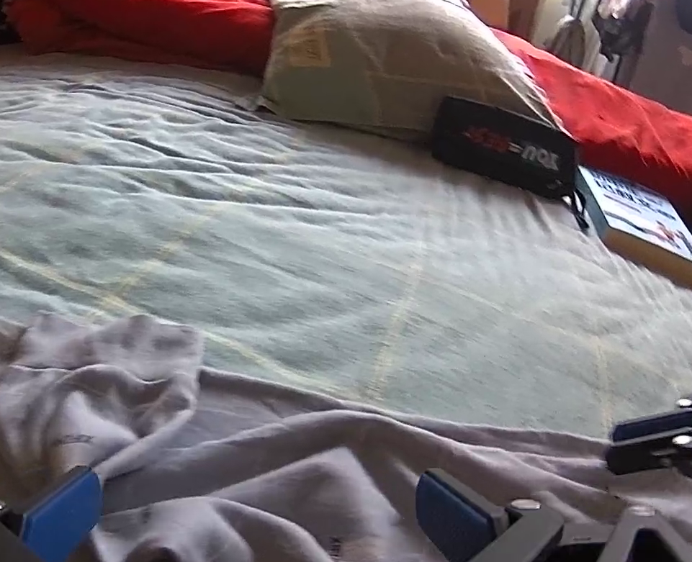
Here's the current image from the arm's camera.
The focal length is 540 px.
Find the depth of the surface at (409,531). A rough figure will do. It's roughly 8 in from the lens.
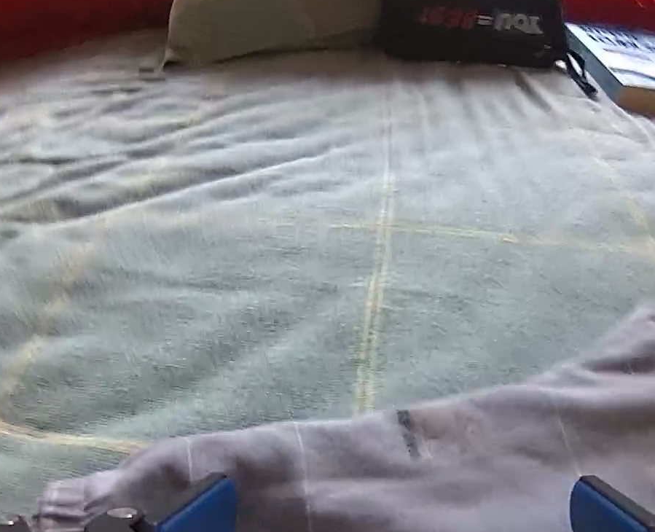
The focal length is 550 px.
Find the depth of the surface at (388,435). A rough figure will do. It's roughly 7 in from the lens.
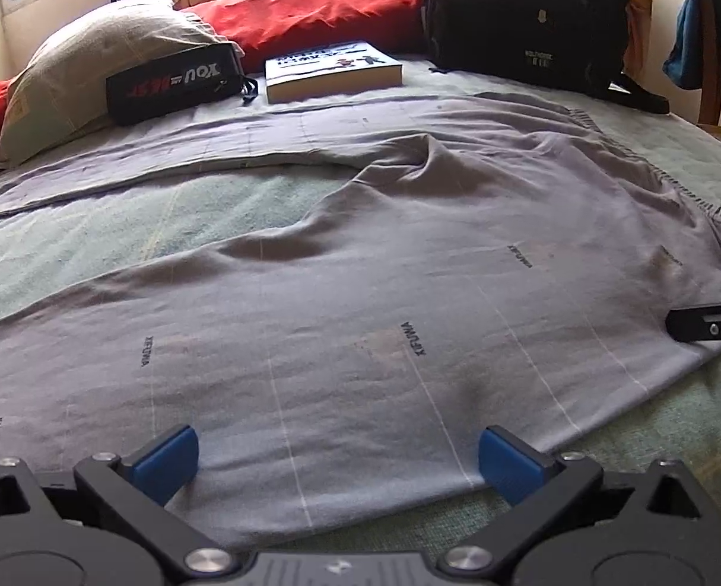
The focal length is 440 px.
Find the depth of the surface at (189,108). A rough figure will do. It's roughly 23 in from the lens.
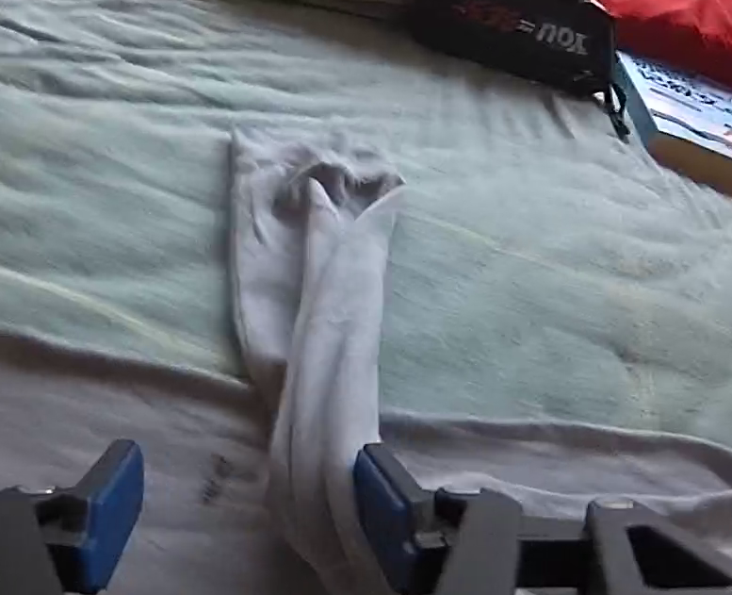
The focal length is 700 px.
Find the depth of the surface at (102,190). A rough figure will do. It's roughly 12 in from the lens.
